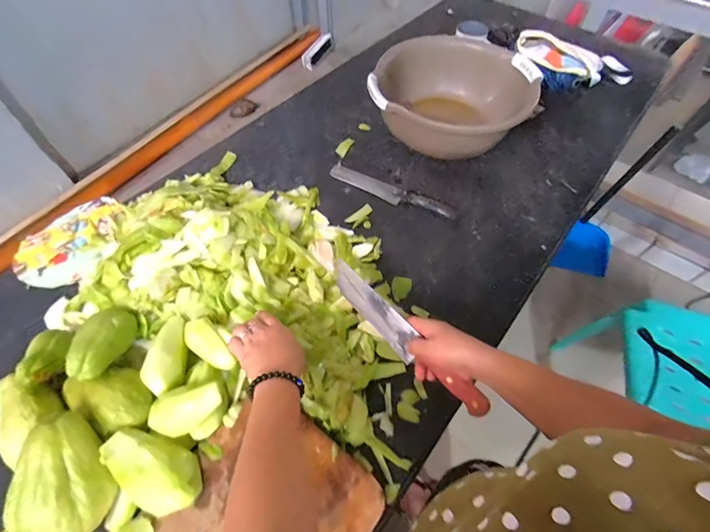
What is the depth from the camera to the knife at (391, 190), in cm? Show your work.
Edge pixels: (331, 169), (454, 218)
True size across the line of sight ~ 27.9 cm
Apparent size = sqrt((454 - 331)**2 + (218 - 169)**2) = 132 px
Focal length ~ 360 px
Distance = focal length * true size / apparent size = 360 * 27.9 / 132 = 76.1 cm
